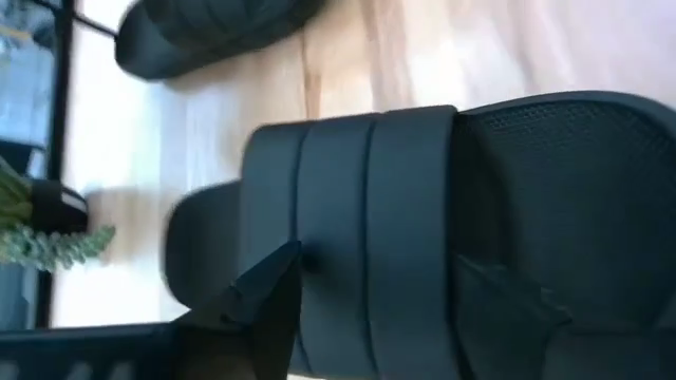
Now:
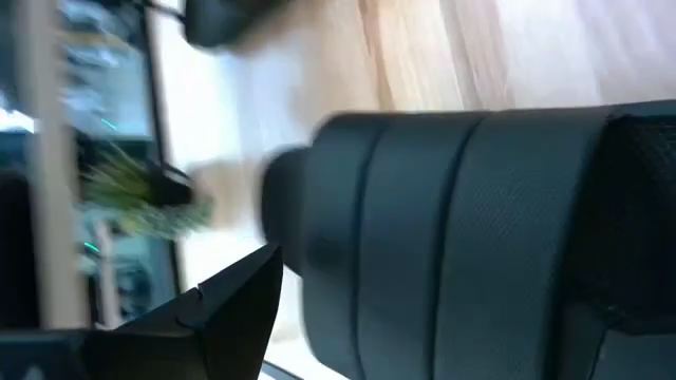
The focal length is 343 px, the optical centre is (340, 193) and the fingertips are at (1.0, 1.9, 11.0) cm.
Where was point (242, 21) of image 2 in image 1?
[184, 61]
